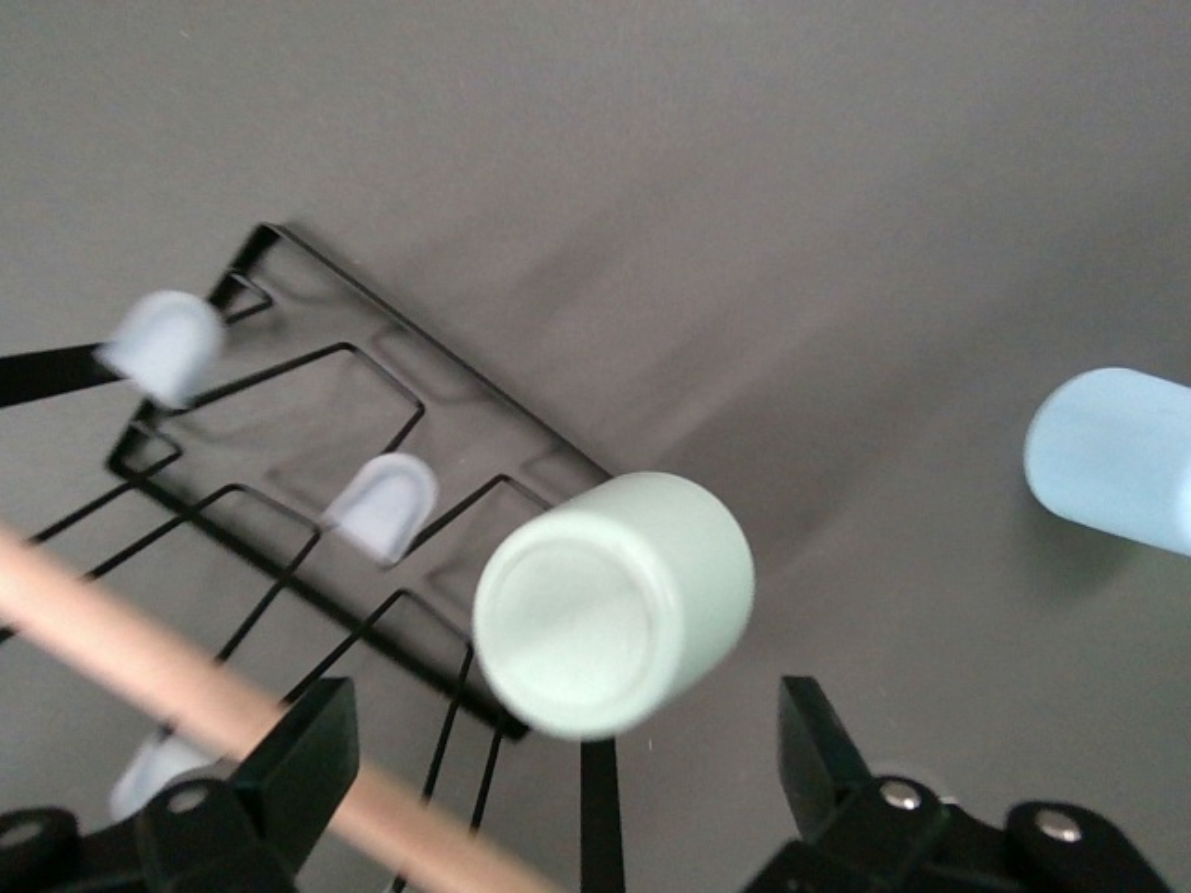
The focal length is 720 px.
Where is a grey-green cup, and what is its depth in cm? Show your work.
Location: (615, 603)
Edge pixels: (547, 514), (678, 694)
Apparent span = √((678 - 547)² + (694 - 514)²) = 223 px
True span ≈ 5.4 cm
Distance from the camera = focal length × true span / apparent span = 720 × 5.4 / 223 = 17.4 cm
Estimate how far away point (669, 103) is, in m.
0.299
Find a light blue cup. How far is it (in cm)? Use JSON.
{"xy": [1113, 458], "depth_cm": 29.4}
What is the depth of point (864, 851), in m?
0.092
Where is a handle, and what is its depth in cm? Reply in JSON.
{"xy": [224, 719], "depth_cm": 15.6}
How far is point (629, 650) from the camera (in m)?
0.169
